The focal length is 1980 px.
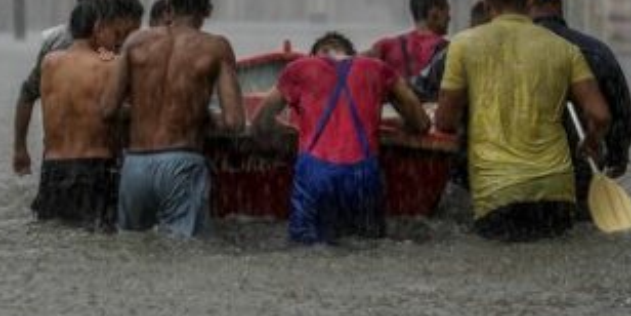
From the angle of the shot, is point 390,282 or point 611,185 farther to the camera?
point 611,185

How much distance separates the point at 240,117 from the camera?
8536 millimetres

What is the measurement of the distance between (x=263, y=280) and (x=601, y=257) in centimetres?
155

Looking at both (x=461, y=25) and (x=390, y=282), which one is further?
(x=461, y=25)

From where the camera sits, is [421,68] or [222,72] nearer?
[222,72]

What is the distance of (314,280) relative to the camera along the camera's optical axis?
7.39 m

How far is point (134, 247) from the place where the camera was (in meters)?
8.23

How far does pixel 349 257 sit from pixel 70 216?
1568 millimetres

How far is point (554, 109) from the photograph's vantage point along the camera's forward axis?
27.8 ft

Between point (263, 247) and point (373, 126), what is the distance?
70cm

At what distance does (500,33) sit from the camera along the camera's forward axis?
27.8ft

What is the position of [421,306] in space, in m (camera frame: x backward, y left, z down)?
(-6.76, -0.36, 0.51)

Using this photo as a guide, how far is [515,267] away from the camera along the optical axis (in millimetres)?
7776

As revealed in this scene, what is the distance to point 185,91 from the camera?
844 centimetres

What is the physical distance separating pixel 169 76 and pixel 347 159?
84 centimetres

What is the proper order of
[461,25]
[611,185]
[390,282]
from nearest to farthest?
[390,282] < [611,185] < [461,25]

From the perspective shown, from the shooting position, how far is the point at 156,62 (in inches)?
333

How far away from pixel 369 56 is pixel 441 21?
4.21ft

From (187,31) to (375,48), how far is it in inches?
75.6

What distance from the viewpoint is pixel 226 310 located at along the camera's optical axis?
21.8ft

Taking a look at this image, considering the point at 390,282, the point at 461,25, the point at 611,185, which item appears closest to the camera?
the point at 390,282

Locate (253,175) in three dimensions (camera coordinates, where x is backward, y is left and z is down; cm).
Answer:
(-906, 29, 8)

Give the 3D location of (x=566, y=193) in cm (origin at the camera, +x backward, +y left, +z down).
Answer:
(-851, -108, 15)
